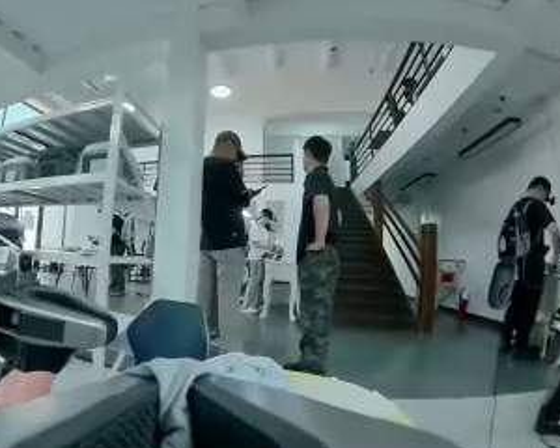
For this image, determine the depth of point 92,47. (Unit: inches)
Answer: It's 73.1 in away.
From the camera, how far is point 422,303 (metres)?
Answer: Point 422,303 sits about 3.511 m away.
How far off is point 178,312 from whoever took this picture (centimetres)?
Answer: Approximately 134.3 cm.
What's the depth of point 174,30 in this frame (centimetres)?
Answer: Close to 177.4 cm.
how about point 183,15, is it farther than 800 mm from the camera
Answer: Yes
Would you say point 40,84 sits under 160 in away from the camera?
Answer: Yes
